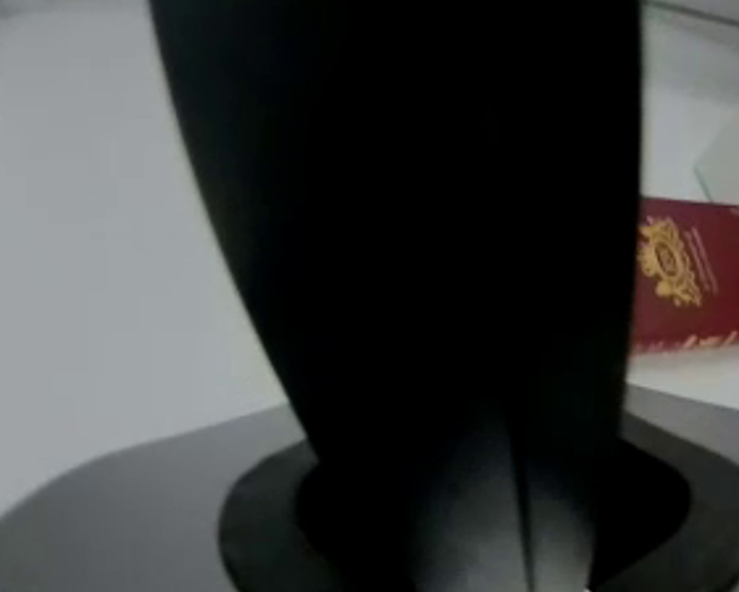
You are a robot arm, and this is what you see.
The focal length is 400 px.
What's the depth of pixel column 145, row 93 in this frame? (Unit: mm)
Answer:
approximately 491 millimetres
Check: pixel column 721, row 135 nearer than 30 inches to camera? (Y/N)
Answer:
Y
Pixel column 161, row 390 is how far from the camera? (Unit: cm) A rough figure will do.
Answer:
approximately 36 centimetres
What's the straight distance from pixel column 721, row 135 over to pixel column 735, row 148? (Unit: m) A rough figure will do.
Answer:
approximately 0.04 metres
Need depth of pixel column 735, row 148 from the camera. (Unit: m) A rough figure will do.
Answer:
approximately 0.37 metres
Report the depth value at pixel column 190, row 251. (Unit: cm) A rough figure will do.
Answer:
approximately 41 centimetres
